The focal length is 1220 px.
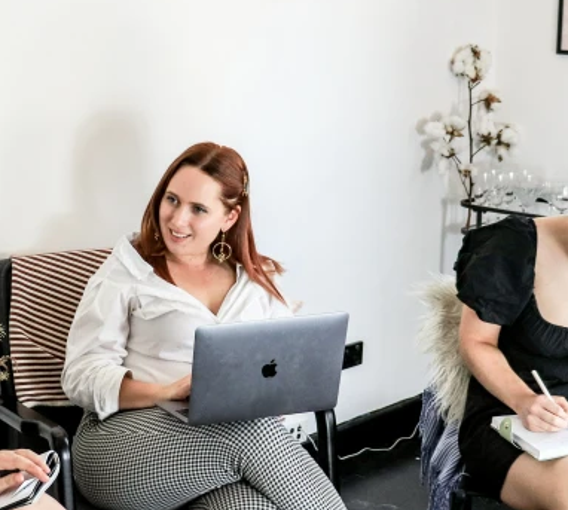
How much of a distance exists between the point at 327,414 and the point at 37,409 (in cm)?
65

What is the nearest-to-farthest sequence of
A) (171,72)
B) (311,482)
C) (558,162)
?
(311,482) → (171,72) → (558,162)

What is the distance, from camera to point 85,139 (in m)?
2.87

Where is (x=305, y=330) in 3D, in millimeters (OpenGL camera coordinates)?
(42, -147, -2356)

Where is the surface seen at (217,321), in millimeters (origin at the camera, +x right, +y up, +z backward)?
(-146, -148, -2683)

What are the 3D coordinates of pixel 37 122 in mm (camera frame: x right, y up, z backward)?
(-560, 301, -2769)

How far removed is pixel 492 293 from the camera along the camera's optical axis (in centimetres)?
260

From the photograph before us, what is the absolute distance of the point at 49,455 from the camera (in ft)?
6.96

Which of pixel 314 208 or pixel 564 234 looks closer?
pixel 564 234

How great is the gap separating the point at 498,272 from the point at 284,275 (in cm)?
98

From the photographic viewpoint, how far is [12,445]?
2688 millimetres

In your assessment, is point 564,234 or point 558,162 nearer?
point 564,234

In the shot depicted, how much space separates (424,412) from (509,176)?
1358mm

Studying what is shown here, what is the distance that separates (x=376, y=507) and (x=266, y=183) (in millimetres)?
957

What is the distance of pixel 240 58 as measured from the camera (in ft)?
10.5

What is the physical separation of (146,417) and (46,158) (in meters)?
0.68

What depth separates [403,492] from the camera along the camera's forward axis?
3501 millimetres

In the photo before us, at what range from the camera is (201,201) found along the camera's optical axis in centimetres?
264

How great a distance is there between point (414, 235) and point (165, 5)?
1.28 metres

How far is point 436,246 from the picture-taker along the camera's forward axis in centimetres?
401

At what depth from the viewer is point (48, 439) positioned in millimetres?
2342

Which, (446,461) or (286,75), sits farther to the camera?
(286,75)

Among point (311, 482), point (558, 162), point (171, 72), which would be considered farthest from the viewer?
point (558, 162)
